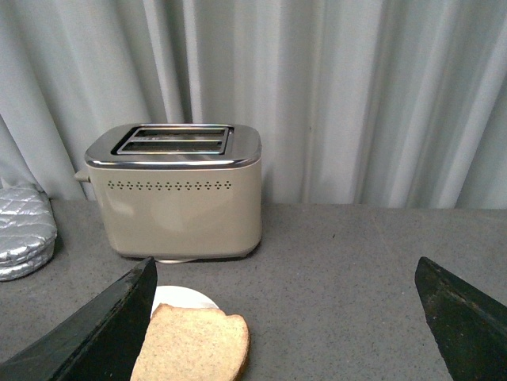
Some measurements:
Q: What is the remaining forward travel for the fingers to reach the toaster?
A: 29.8 cm
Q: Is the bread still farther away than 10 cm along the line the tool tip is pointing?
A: Yes
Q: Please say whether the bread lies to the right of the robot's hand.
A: No
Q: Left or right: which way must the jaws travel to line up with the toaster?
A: Left
